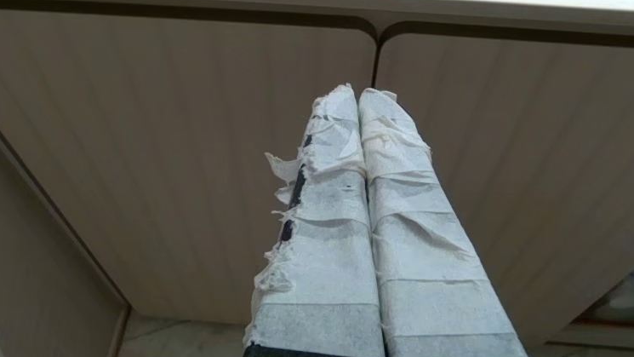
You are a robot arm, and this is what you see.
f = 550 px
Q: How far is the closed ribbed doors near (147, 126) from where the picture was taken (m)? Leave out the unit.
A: 0.604
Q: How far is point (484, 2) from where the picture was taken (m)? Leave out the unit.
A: 0.431
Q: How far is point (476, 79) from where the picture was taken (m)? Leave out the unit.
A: 0.506
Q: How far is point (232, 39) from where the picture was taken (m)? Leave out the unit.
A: 0.481
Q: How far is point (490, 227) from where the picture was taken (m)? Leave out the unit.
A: 0.749
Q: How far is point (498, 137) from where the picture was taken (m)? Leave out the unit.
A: 0.577
